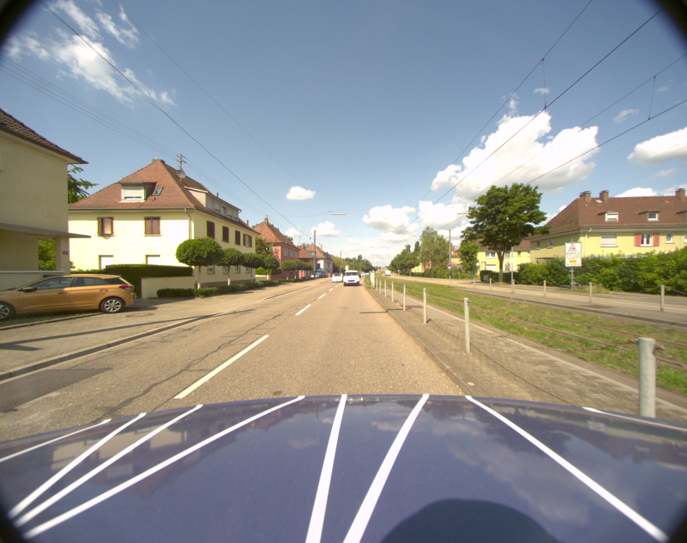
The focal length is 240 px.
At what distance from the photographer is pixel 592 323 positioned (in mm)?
8138

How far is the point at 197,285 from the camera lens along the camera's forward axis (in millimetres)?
19587

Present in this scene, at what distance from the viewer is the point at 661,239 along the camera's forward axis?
27.0m

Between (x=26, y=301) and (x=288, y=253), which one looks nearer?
(x=26, y=301)

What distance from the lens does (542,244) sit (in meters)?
33.5

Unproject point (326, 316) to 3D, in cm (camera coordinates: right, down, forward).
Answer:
(-72, 163, 928)

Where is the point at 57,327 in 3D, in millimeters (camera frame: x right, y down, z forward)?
(-8890, 1658, 7471)

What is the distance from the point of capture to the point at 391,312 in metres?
9.38

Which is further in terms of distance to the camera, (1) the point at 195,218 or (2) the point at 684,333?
(1) the point at 195,218

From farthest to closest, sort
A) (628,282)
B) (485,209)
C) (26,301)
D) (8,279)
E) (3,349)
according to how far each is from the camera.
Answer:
1. (485,209)
2. (628,282)
3. (8,279)
4. (26,301)
5. (3,349)

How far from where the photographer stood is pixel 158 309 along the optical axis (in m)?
11.4

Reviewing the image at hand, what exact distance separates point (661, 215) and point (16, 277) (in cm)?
5380

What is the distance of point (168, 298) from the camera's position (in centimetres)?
1493

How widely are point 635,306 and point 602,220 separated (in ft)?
75.2

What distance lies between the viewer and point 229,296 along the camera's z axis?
17.4 meters

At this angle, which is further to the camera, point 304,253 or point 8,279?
point 304,253

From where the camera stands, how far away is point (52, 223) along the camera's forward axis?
402 inches

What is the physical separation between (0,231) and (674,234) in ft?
172

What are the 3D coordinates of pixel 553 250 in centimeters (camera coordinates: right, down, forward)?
(2732, -306, 3168)

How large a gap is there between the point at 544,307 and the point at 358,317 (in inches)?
353

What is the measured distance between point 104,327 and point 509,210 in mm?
31410

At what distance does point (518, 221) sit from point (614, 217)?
13685mm

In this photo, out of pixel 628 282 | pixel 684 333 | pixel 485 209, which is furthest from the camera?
pixel 485 209
